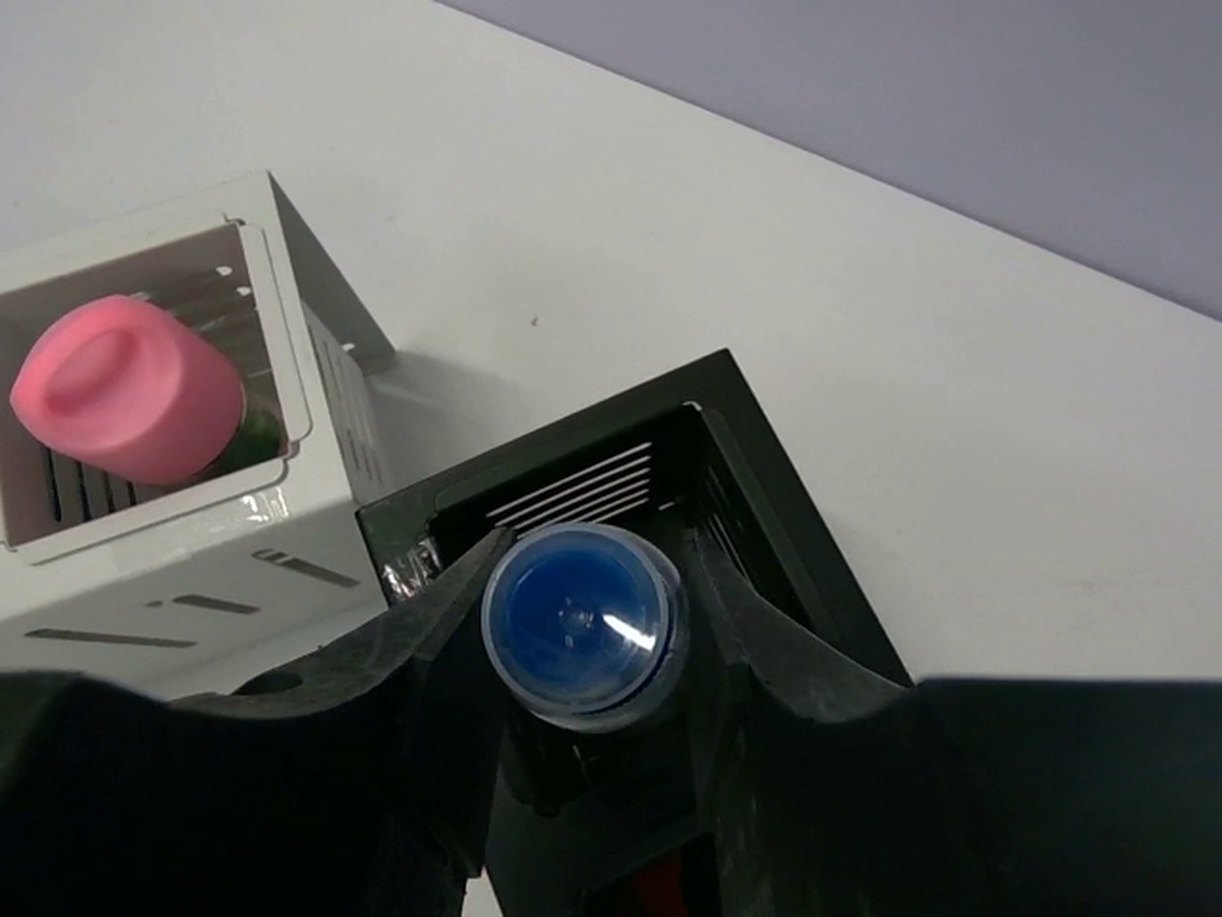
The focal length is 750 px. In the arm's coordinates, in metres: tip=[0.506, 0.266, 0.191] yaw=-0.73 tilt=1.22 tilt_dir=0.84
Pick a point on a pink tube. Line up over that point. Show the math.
Pink tube: at (125, 392)
Where the gripper would land: (619, 639)
Gap right in the image ~ -0.114 m
Gap up in the image ~ 0.040 m
Image right, in the arm's axes = (cos(yaw), sin(yaw)) = (cos(-0.73), sin(-0.73)) = (0.745, -0.667)
Image up, in the arm's axes = (-sin(yaw), cos(yaw)) = (0.667, 0.745)
Move = gap right * image right + gap up * image up = -0.114 * (0.745, -0.667) + 0.040 * (0.667, 0.745) = (-0.058, 0.106) m
New position = tip + move = (0.506, 0.266) + (-0.058, 0.106) = (0.448, 0.372) m
Length of the move = sqrt((-0.058)**2 + 0.106**2) = 0.121 m
Already lined up (within 0.02 m)? 0.121 >= 0.02, so no
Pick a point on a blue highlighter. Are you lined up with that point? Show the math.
Blue highlighter: at (583, 619)
Where the gripper would land: (619, 639)
Gap right in the image ~ 0.000 m
Gap up in the image ~ -0.018 m (measured parallel to the ground, though from here the point appears above the landing spot)
Image right, in the arm's axes = (cos(yaw), sin(yaw)) = (cos(-0.73), sin(-0.73)) = (0.745, -0.667)
Image up, in the arm's axes = (-sin(yaw), cos(yaw)) = (0.667, 0.745)
Move = gap right * image right + gap up * image up = 0.000 * (0.745, -0.667) + (-0.018) * (0.667, 0.745) = (-0.012, -0.013) m
New position = tip + move = (0.506, 0.266) + (-0.012, -0.013) = (0.494, 0.253) m
Length of the move = sqrt((-0.012)**2 + (-0.013)**2) = 0.018 m
Lined up (within 0.02 m)? 0.018 < 0.02, so yes
